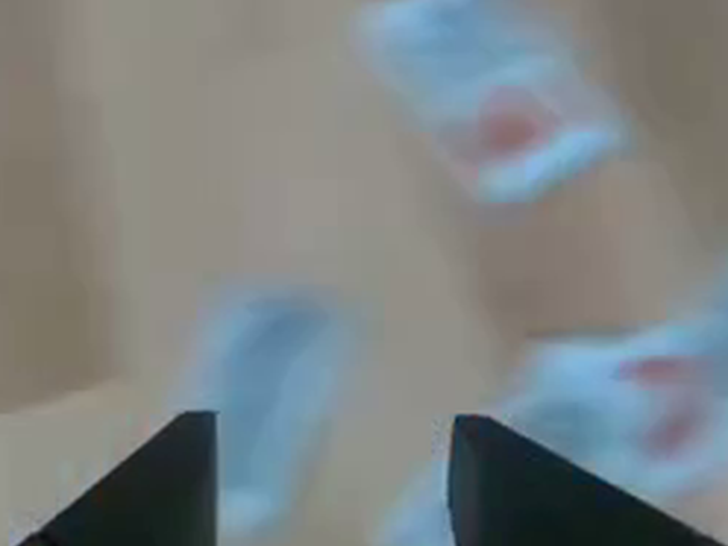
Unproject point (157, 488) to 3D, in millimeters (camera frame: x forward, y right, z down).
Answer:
(82, -18, 19)

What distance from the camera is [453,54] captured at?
24.1 cm

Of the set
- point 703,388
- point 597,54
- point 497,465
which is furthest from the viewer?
point 597,54

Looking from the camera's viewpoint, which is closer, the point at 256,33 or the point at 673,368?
the point at 673,368

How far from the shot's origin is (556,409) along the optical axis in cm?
21.1

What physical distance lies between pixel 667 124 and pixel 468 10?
5.6cm

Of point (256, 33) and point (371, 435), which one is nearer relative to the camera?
point (371, 435)

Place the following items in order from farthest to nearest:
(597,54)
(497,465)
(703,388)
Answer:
(597,54), (703,388), (497,465)

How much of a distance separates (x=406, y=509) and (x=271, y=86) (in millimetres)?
112

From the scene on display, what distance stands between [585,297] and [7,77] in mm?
168

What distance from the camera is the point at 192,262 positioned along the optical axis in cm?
23.7

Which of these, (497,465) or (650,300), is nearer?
(497,465)

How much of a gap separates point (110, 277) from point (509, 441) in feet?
0.529

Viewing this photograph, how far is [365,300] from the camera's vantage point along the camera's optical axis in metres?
0.227

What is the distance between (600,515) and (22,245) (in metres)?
0.200

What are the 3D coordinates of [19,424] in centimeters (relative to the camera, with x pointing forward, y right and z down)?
(23.0, -8.6, 3.8)

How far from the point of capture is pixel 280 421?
22.0 cm

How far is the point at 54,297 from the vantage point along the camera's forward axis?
9.43 inches

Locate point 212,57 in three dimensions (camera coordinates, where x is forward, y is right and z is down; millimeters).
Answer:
(254, -41, -58)

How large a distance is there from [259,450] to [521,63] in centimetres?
11.2

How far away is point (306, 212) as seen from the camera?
23.6cm

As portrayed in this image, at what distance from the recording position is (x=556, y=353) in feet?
0.705

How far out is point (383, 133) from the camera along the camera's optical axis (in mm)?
239
